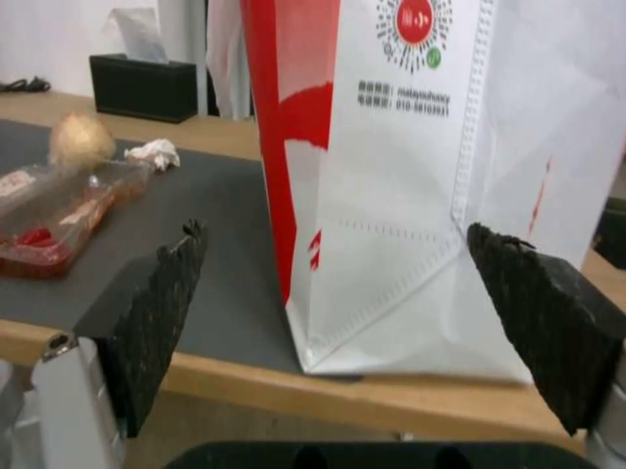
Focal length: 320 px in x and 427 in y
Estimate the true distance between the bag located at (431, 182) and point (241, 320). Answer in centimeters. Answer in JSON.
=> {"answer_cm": 18.9}
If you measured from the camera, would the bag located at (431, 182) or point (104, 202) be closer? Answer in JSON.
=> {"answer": "bag located at (431, 182)"}
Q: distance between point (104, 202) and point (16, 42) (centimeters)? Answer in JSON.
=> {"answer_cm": 79.3}
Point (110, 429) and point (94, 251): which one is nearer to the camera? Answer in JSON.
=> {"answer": "point (110, 429)"}
